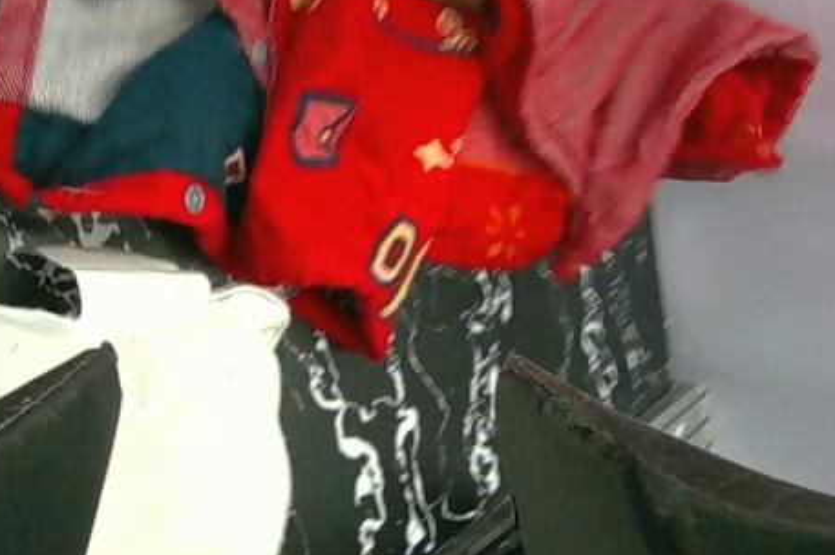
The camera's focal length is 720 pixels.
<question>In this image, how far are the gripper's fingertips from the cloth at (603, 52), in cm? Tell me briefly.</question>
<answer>The cloth at (603, 52) is located 41.9 cm from the end effector's fingertips.</answer>
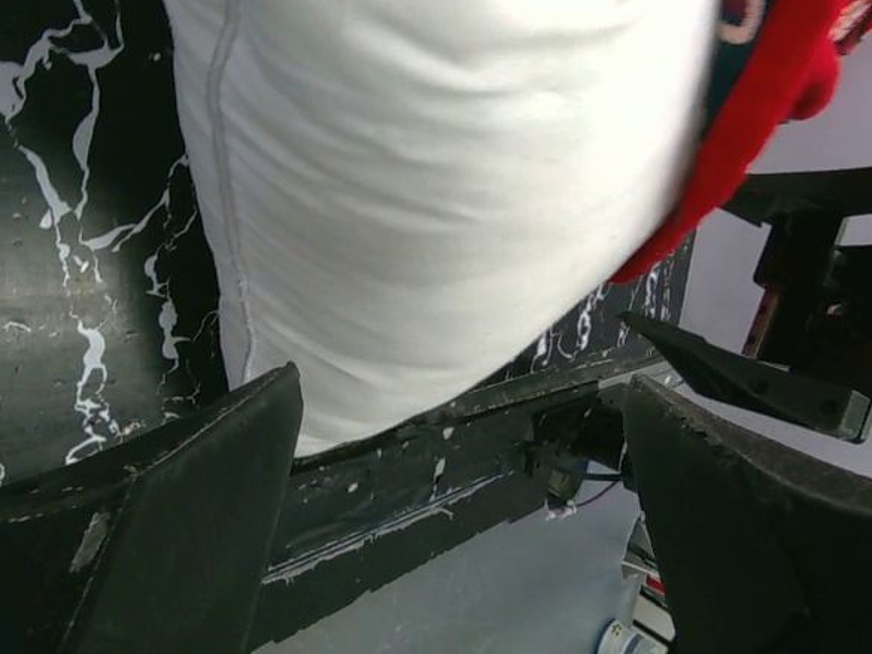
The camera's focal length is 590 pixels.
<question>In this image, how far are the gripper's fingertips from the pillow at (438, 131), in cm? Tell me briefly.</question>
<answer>The pillow at (438, 131) is located 6.2 cm from the end effector's fingertips.</answer>
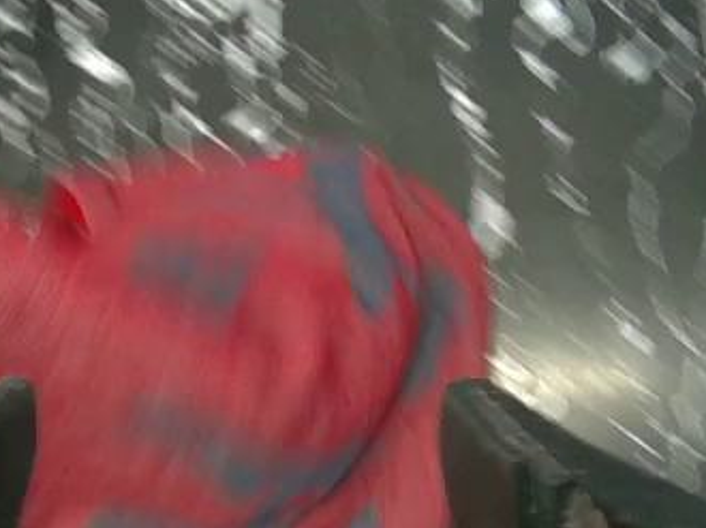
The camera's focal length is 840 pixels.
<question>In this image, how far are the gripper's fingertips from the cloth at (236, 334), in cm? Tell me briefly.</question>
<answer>The cloth at (236, 334) is located 19.0 cm from the end effector's fingertips.</answer>
